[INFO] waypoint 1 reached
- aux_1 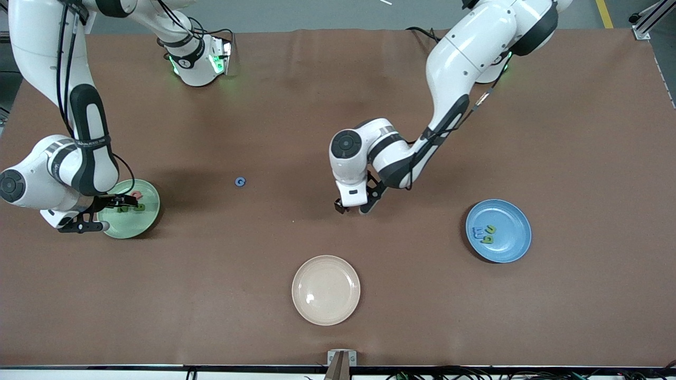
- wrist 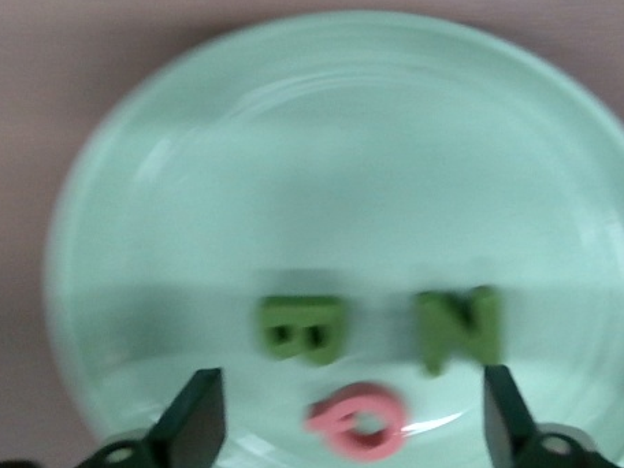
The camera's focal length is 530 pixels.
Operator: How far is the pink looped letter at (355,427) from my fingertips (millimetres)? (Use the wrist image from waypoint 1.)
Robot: ~48 mm.
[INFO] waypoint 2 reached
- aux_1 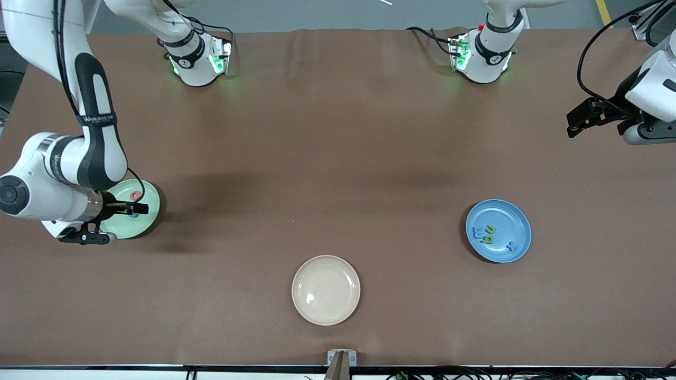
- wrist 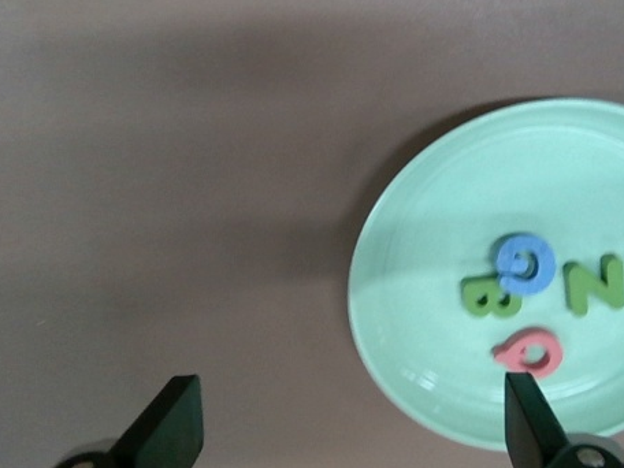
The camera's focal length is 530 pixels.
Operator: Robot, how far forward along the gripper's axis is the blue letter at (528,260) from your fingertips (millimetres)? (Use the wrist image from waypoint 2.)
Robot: ~116 mm.
